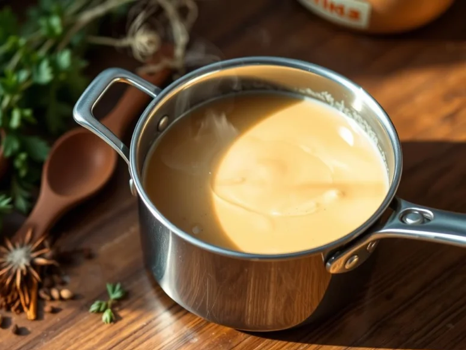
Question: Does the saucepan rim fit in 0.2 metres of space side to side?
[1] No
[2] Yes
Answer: [2]

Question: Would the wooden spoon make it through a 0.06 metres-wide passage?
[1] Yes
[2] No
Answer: [1]

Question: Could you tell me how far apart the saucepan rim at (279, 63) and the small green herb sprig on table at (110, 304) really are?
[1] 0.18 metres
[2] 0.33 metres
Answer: [1]

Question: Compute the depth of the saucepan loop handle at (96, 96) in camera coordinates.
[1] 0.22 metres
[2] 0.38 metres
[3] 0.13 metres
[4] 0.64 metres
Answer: [4]

